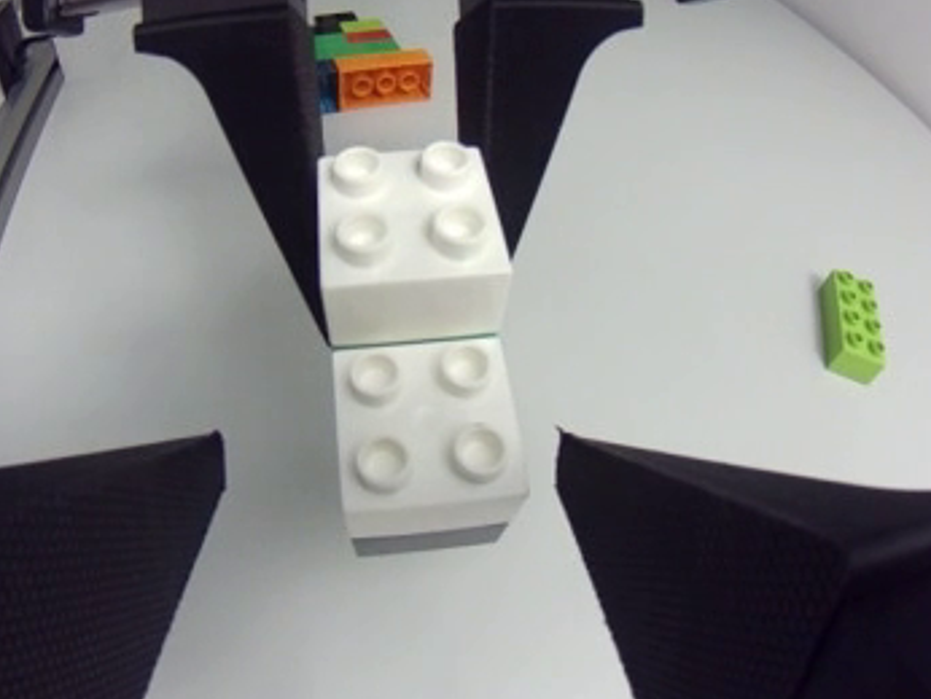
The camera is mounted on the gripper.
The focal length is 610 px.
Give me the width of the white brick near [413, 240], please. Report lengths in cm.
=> 3.1 cm
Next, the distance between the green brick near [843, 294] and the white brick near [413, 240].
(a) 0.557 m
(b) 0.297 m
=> (b)
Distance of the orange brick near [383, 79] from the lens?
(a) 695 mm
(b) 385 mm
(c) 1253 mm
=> (b)
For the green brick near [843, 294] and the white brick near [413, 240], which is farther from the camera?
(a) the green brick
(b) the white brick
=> (a)
